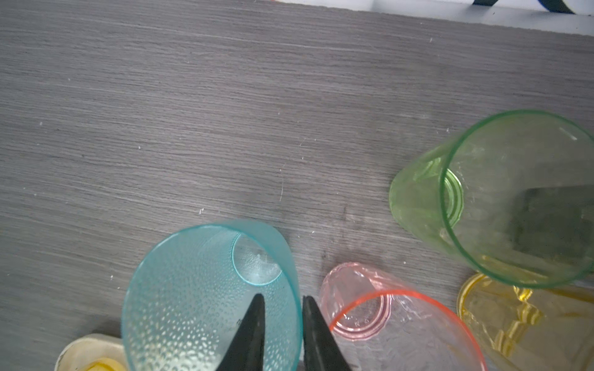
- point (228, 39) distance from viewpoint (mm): 217
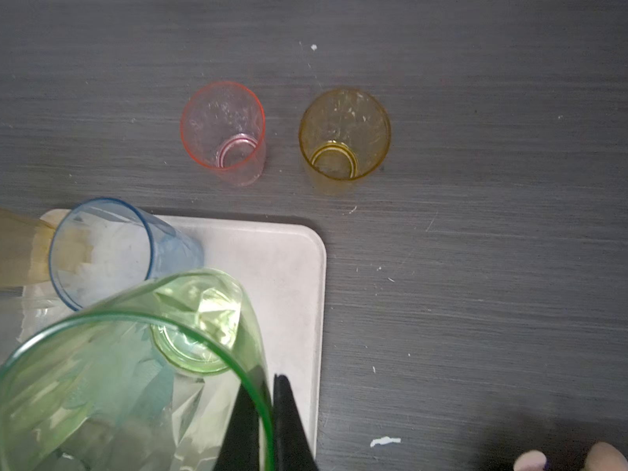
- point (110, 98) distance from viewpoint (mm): 338
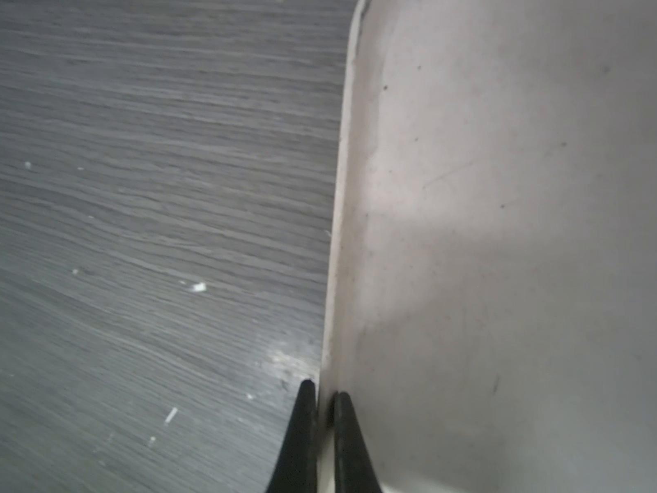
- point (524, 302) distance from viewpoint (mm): 79
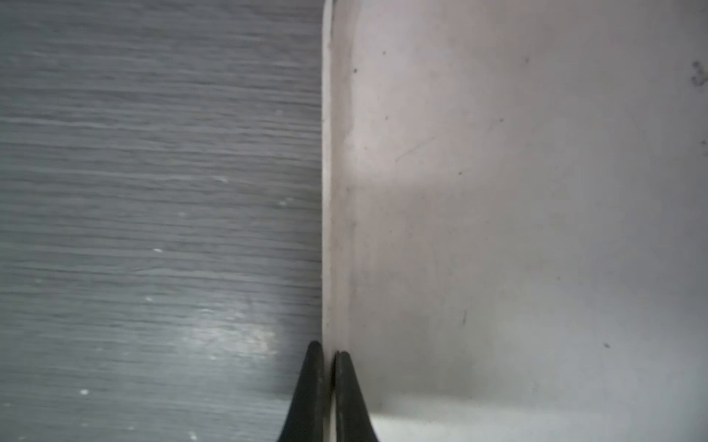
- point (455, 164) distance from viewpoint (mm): 87
